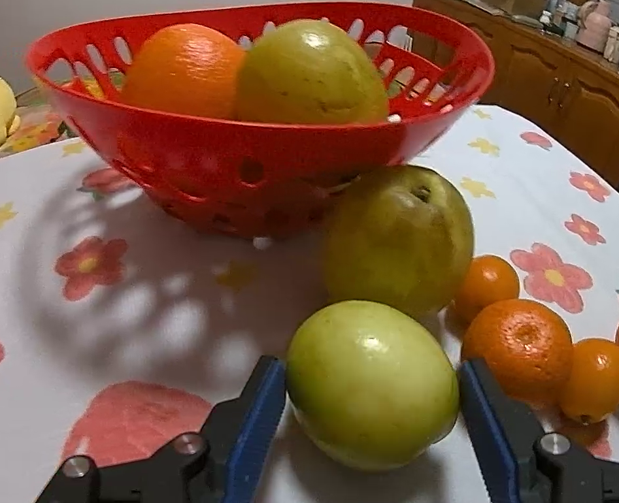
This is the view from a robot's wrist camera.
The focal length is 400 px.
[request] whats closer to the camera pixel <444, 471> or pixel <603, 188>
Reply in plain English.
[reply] It's pixel <444, 471>.
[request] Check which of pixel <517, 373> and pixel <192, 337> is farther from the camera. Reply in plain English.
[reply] I'd go with pixel <192, 337>.
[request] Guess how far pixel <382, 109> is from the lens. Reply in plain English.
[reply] Looks like 5.9 in.
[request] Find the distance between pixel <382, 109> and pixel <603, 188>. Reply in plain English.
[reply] Straight line: 10.9 in.
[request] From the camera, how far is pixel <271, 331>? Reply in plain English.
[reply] About 6.7 in from the camera.
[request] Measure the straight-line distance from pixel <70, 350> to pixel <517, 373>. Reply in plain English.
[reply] Looks like 7.2 in.
